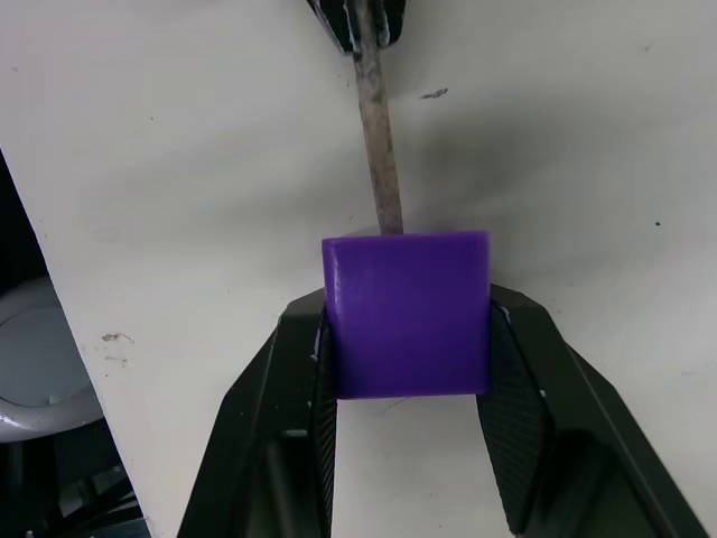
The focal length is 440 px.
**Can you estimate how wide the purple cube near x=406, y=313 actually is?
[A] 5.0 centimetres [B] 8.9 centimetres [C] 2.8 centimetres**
C

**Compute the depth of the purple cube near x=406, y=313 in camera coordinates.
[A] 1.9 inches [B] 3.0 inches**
B

